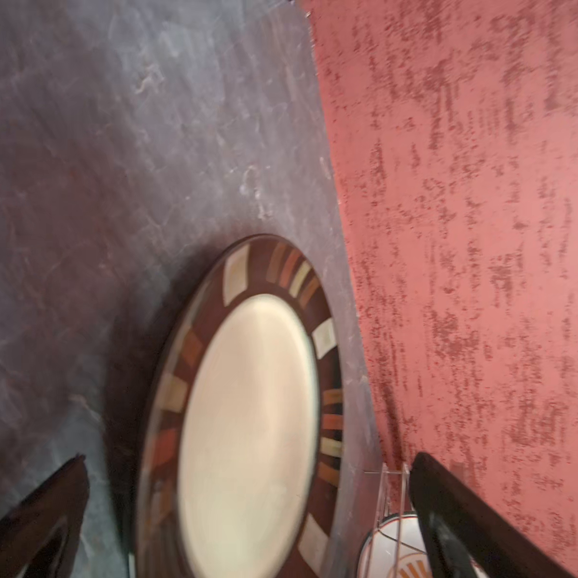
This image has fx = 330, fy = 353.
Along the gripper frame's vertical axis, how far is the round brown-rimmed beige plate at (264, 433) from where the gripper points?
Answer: Down 78 millimeters
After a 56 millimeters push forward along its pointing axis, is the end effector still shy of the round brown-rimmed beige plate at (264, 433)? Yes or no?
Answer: Yes
